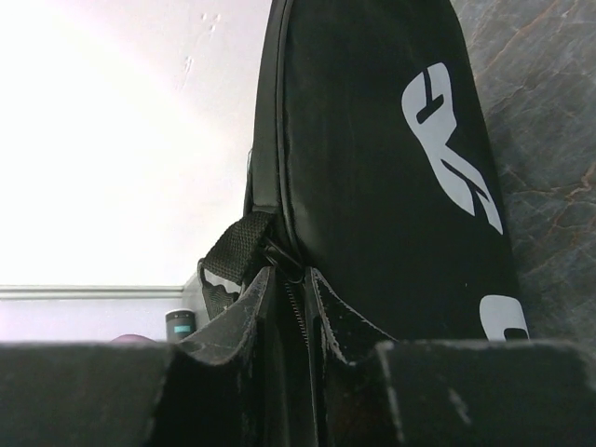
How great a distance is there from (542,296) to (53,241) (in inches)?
31.12

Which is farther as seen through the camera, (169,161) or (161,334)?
(161,334)

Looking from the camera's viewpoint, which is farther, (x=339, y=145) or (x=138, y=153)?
(x=138, y=153)

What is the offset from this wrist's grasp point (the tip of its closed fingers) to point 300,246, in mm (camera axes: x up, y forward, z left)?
(12, 0, -3)

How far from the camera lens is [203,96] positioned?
44.4 centimetres

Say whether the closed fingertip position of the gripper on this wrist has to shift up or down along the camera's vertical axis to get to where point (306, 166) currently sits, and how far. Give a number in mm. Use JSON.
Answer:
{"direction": "up", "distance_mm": 46}

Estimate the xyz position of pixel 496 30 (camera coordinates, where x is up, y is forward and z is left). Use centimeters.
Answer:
(15.7, 29.2, -16.2)

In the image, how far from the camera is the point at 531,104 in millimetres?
264

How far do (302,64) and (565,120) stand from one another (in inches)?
7.70

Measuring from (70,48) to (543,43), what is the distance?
1.384ft

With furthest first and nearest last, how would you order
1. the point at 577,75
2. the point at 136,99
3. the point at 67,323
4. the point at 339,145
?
the point at 67,323
the point at 136,99
the point at 577,75
the point at 339,145

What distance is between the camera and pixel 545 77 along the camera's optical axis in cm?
25.8

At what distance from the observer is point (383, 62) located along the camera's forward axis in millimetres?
185

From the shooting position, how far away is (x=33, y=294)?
2.881ft

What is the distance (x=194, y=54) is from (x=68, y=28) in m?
0.117

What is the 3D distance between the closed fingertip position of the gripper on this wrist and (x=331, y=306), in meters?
0.050

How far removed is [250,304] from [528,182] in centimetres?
24.6

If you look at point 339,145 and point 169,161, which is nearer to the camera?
point 339,145

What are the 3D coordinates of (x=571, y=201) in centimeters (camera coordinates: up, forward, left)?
(1.5, 23.7, -18.1)

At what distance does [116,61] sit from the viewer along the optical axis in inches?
15.15

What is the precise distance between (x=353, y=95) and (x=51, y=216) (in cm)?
63.9

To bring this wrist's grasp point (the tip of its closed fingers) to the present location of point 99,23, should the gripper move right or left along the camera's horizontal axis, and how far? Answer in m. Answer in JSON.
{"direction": "left", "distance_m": 0.188}

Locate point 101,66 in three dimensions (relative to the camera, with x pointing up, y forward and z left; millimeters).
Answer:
(169, 386, 209)

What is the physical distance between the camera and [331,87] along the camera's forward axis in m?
0.171

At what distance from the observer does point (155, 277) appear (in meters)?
0.947

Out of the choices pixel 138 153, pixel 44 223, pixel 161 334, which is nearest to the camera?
pixel 138 153

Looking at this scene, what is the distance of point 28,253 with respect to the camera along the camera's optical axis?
732 mm
